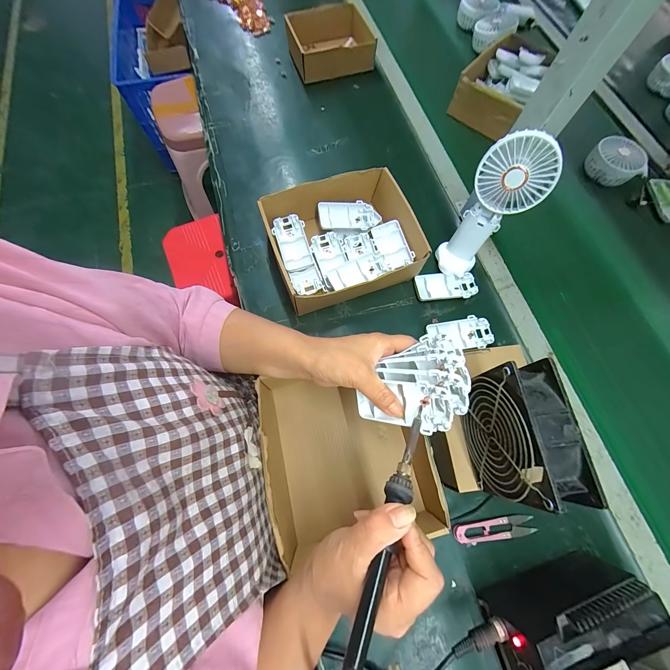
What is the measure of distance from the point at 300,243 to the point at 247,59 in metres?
0.519

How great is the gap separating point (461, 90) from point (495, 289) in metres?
0.405

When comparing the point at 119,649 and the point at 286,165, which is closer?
the point at 119,649

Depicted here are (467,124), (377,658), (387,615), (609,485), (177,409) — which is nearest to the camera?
(387,615)

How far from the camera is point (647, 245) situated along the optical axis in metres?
0.538

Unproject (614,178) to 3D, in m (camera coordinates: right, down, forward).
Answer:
(0.525, -0.294, 0.530)

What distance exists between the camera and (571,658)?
9.58 inches

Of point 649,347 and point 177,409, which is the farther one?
point 649,347

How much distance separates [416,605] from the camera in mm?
189

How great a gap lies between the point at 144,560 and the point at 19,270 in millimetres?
198

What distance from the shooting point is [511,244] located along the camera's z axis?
62.0 cm

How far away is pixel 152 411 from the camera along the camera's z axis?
21.7cm

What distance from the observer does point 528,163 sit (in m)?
0.330

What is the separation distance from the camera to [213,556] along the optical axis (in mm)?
220

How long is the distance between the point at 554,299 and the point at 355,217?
0.486 m

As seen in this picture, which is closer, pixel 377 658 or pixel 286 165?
pixel 377 658

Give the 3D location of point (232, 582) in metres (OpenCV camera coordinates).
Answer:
(-0.081, 0.197, 0.225)

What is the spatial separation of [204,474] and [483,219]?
0.451m

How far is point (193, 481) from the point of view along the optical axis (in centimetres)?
23.1

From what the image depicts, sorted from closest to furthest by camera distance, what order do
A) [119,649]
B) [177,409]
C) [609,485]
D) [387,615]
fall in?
[119,649] < [387,615] < [177,409] < [609,485]

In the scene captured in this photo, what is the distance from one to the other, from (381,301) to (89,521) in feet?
1.284

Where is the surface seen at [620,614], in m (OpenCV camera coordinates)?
(0.262, 0.257, 0.260)

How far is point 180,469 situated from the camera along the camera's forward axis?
223 mm
